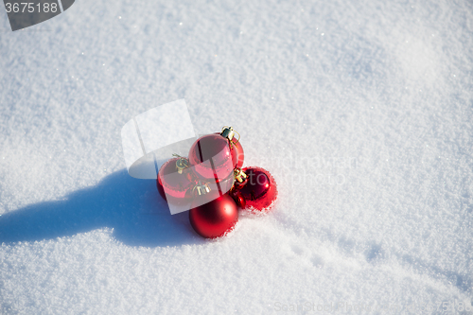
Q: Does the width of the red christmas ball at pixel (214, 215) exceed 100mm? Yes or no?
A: no
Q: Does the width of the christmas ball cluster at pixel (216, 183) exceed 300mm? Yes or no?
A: no
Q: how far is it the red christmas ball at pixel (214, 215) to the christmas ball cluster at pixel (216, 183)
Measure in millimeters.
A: roughly 40mm
